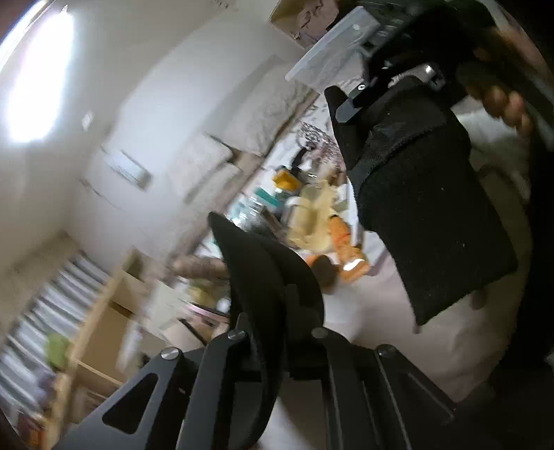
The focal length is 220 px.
Find the depth of the spot at pixel (139,186). Report lengths in meters. Return JSON. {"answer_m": 1.213}
Depth ordering question: the spot at pixel (259,181) in front of the spot at pixel (207,187) relative to the camera? Return JSON. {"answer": true}
What is the distance between the spot at pixel (210,238) and the spot at pixel (139,186), measured point to point (meters)? Return JSON. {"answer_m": 0.779}
